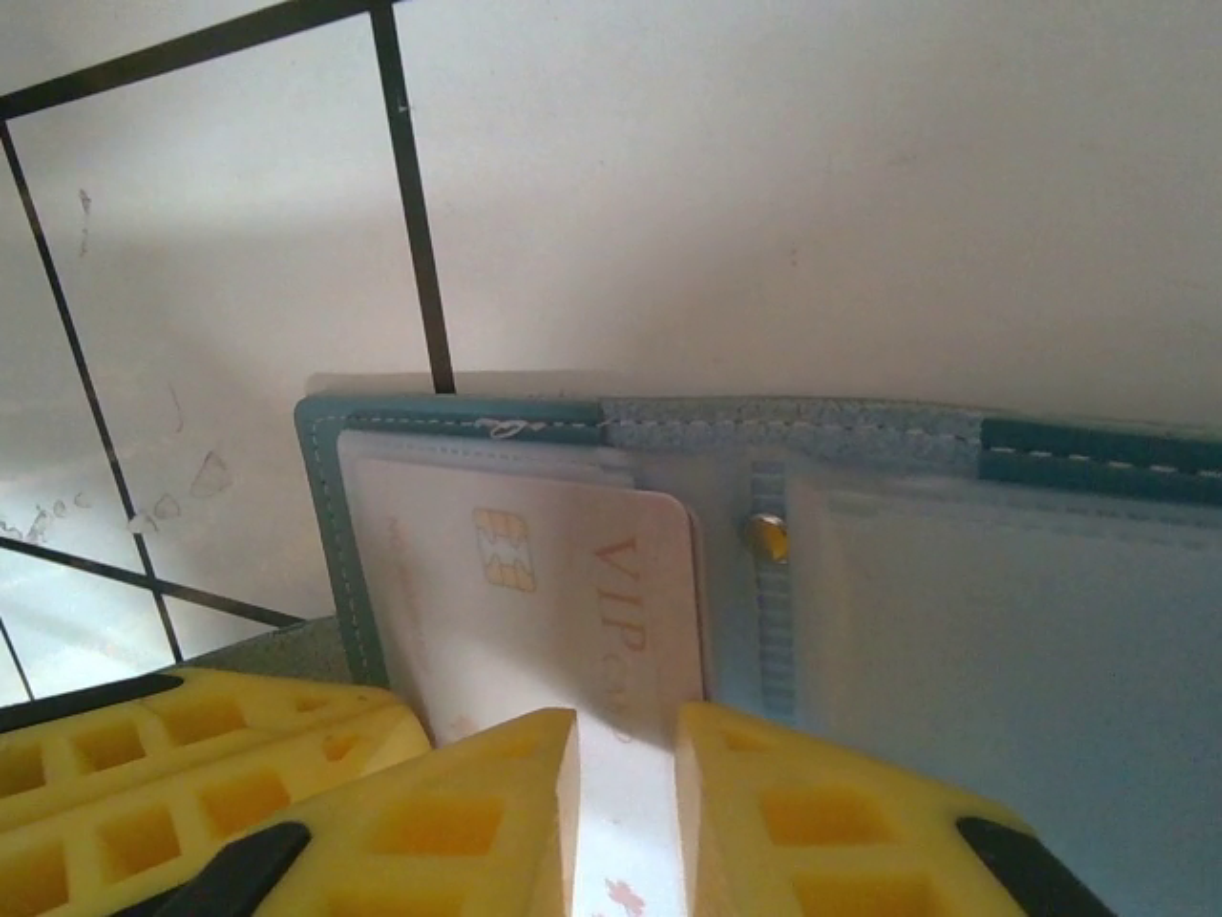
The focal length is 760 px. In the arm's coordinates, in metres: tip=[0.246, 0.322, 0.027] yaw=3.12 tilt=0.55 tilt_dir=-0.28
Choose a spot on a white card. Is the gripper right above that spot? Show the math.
White card: at (527, 593)
Where the gripper would land: (647, 721)
Error right in the picture ≈ -0.017 m
Error up in the picture ≈ 0.014 m
Picture right, in the arm's axes = (cos(yaw), sin(yaw)) = (cos(3.12), sin(3.12)) = (-1.000, 0.022)
Picture up, in the arm's axes = (-sin(yaw), cos(yaw)) = (-0.022, -1.000)
Move = error right · picture right + error up · picture up = -0.017 · (-1.000, 0.022) + 0.014 · (-0.022, -1.000) = (0.017, -0.014) m
Target = tip + move = (0.246, 0.322) + (0.017, -0.014) = (0.263, 0.308) m
Length of the move = √(0.017² + (-0.014)²) = 0.022 m
Lined up (within 0.02 m)? 0.022 ≥ 0.02, so no
